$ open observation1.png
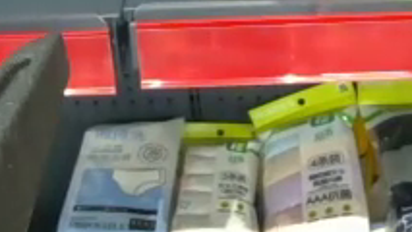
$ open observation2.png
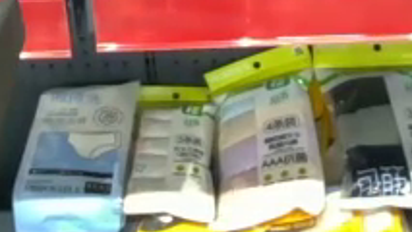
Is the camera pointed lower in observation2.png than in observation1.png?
yes
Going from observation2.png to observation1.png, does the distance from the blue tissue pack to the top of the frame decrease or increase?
increase
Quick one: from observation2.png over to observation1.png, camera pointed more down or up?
up
